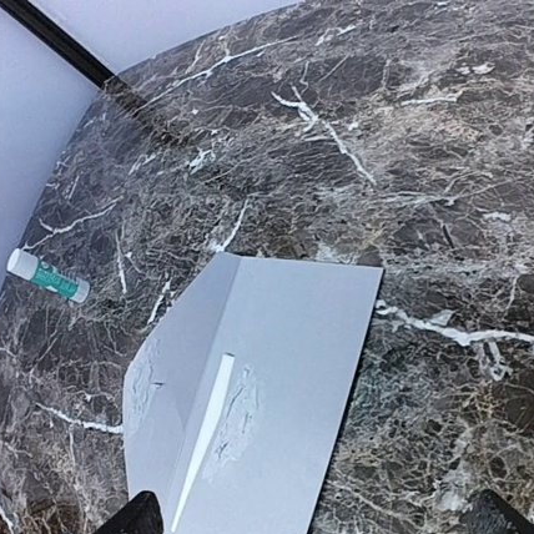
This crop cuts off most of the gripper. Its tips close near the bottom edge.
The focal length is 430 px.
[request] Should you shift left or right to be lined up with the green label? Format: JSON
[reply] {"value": "left"}
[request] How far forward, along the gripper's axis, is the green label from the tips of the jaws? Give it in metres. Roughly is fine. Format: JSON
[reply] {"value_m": 0.26}
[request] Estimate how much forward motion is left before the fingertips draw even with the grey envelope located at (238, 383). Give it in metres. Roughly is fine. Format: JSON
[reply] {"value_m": 0.16}
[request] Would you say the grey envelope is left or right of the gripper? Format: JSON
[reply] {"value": "left"}
